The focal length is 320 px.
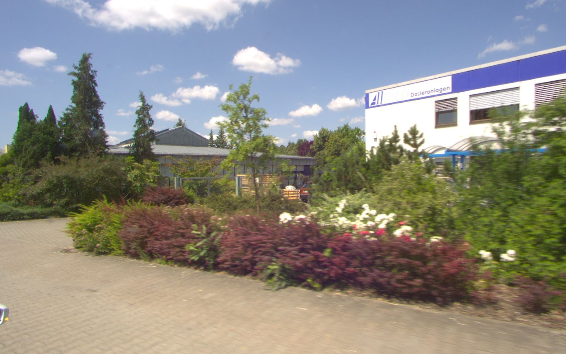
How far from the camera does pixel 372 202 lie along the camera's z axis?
635 centimetres

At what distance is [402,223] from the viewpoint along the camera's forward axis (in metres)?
5.50

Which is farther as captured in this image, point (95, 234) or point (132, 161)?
point (132, 161)

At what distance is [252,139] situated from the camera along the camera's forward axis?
8.23 m

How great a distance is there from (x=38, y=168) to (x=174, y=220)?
12.0m

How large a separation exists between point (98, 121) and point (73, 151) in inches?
81.9

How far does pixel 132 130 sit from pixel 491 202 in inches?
809

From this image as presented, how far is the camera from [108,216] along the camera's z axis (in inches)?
258

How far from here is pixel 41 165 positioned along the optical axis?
49.3 feet

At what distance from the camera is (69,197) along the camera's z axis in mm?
14841

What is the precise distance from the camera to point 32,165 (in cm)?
1628

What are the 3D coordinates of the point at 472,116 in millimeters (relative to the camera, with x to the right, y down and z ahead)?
(8694, -2676, 14573)

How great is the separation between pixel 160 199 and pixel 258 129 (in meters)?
3.61

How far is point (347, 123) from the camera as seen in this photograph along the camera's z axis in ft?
160

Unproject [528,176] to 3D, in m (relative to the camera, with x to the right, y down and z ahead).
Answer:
(3.88, -0.01, 4.96)

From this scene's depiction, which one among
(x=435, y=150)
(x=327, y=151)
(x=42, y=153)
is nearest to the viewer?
(x=435, y=150)

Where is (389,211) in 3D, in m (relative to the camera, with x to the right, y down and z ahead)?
(2.04, 0.63, 6.09)

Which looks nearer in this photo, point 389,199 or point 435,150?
point 389,199

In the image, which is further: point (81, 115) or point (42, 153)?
point (81, 115)

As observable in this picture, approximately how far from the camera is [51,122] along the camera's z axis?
18223 mm

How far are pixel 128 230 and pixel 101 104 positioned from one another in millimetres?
15913

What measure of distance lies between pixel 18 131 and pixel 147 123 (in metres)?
6.31

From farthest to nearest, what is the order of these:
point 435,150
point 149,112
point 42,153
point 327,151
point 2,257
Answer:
point 327,151, point 149,112, point 42,153, point 435,150, point 2,257
